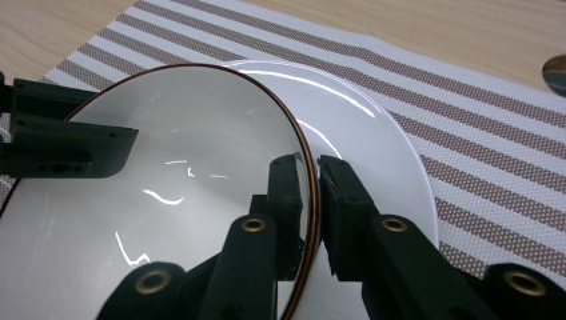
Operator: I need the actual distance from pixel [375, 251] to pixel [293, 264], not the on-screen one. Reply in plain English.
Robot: Roughly 0.020 m.
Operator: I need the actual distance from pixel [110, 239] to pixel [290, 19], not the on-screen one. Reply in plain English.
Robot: Roughly 0.212 m.
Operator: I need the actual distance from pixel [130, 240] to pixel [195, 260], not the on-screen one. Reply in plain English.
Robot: Roughly 0.036 m.
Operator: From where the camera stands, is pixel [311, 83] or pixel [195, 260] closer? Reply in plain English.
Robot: Should be pixel [195, 260].
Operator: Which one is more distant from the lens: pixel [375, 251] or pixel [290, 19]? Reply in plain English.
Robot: Pixel [290, 19], I'd say.
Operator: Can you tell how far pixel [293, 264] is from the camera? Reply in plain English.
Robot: It's roughly 0.070 m from the lens.
